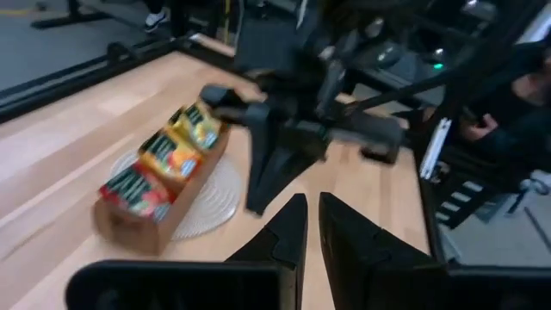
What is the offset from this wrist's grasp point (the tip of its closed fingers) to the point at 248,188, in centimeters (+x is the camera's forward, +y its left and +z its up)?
(12.0, 3.4, -0.6)

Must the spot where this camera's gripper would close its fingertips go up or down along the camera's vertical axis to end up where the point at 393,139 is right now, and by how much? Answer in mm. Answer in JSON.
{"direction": "up", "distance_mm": 32}

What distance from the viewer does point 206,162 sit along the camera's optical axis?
0.416 m

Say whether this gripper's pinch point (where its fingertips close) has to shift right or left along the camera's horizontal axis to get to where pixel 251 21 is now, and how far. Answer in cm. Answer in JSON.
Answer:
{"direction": "left", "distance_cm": 2.8}

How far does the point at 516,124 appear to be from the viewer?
3.409ft

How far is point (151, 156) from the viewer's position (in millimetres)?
368

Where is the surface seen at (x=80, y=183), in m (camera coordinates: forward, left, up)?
(0.385, 0.275, -0.036)

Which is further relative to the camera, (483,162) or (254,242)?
(483,162)

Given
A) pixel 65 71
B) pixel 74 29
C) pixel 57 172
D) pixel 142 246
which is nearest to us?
pixel 142 246

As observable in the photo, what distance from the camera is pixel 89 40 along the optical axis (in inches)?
96.55

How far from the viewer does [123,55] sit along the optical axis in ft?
2.137

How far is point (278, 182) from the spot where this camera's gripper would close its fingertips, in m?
0.119

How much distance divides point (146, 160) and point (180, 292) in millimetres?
364

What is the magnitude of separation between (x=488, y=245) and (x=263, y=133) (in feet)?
7.724

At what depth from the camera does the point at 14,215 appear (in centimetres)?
32.8

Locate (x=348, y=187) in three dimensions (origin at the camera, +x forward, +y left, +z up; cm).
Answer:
(55.4, -13.9, -5.8)

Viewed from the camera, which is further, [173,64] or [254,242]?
[173,64]

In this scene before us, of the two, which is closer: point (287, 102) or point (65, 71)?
point (287, 102)

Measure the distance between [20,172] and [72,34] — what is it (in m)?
2.750

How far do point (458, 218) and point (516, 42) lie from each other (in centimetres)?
48.0

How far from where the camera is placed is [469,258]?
177.9 centimetres

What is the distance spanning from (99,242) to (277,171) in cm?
25.9

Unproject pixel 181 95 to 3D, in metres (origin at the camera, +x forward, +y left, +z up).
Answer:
(0.629, 0.219, 0.142)

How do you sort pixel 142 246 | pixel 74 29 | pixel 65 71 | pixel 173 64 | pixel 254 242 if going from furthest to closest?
pixel 74 29 > pixel 65 71 > pixel 173 64 > pixel 142 246 > pixel 254 242

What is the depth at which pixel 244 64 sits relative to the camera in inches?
7.60

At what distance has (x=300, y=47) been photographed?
0.176m

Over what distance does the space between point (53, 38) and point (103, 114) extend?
8.271 ft
